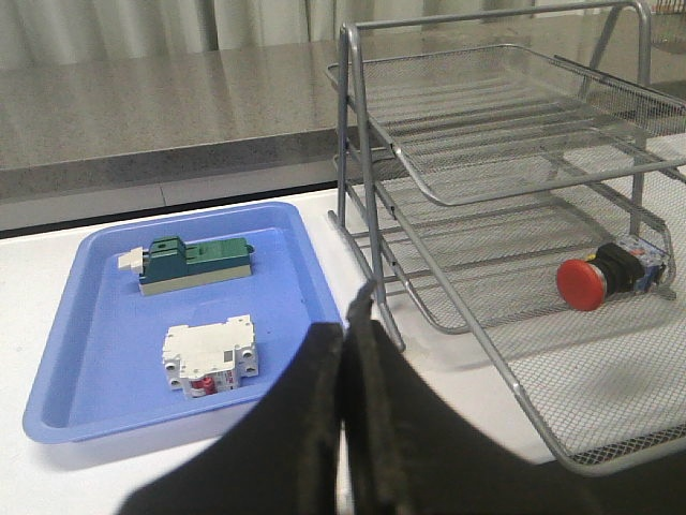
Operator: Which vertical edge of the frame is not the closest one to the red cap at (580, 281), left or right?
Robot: left
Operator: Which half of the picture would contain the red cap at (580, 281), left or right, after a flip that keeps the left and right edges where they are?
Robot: right
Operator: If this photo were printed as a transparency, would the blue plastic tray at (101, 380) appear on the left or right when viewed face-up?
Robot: left
